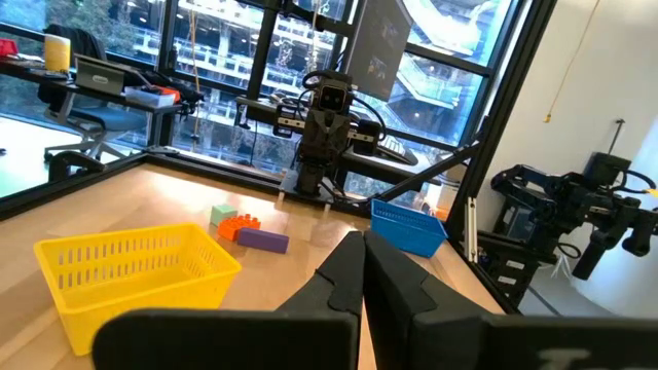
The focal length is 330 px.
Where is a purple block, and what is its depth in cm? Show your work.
Pixel: (254, 237)
Edges: (239, 235), (287, 245)
Span in the image = sqrt((287 - 239)**2 + (245 - 235)**2) = 49 px
Actual span ~ 7.5 cm
Distance = focal length * actual span / span in the image = 330 * 7.5 / 49 = 50.5 cm
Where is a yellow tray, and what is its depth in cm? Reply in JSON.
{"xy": [115, 272], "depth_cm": 35.9}
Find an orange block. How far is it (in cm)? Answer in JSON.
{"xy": [229, 226], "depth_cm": 51.2}
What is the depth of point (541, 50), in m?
2.767
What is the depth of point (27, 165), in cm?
246.6
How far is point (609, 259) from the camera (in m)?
2.963
